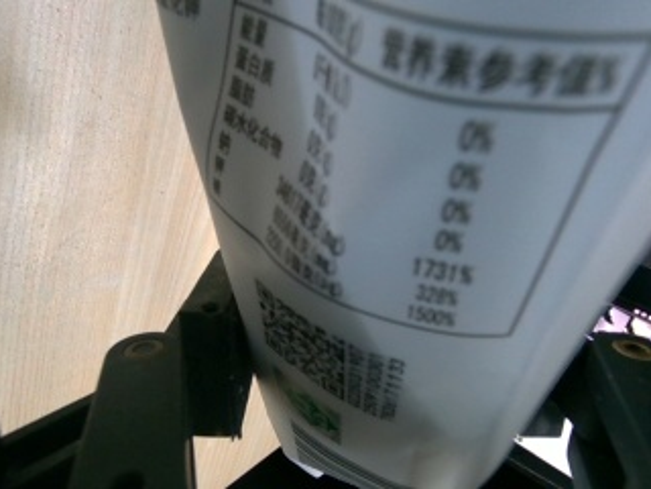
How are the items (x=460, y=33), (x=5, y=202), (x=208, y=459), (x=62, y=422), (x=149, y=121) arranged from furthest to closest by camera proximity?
(x=208, y=459), (x=149, y=121), (x=5, y=202), (x=62, y=422), (x=460, y=33)

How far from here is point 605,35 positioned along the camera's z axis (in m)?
0.036

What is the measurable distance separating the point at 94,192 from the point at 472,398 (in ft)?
0.570

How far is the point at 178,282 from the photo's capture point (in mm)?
246

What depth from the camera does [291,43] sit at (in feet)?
0.148

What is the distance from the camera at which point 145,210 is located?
20.8 cm

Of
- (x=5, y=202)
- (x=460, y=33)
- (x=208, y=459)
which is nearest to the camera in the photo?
(x=460, y=33)

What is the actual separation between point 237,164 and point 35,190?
14.4 centimetres

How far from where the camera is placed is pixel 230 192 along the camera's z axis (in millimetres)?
62

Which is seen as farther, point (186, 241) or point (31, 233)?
point (186, 241)

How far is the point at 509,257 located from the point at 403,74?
0.023 meters

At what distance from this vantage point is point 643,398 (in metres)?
0.061

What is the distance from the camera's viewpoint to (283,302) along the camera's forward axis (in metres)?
0.066

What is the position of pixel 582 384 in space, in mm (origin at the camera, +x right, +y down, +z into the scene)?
(43, 23, 74)

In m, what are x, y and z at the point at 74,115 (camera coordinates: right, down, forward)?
(-0.094, -0.048, 0.164)

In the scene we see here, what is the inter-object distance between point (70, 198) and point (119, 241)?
0.033 metres

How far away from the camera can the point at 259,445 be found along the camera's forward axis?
1.431 ft

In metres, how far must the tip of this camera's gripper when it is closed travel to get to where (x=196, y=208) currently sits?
0.146

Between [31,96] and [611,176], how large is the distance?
173mm

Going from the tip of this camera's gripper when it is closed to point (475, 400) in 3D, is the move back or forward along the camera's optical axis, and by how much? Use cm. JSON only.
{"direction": "back", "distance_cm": 4.9}

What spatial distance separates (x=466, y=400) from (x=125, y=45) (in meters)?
0.174

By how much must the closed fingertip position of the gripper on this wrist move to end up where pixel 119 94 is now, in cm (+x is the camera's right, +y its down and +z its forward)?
(-9.0, -6.6, 6.2)

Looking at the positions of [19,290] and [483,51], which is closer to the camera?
[483,51]

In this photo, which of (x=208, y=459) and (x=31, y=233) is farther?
(x=208, y=459)

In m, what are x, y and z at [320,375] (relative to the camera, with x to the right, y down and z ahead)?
(-0.001, 0.021, 0.071)

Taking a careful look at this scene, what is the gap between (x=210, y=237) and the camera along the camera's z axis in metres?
0.253

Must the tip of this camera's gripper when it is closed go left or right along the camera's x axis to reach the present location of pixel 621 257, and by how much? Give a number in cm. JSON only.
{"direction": "right", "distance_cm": 2.6}
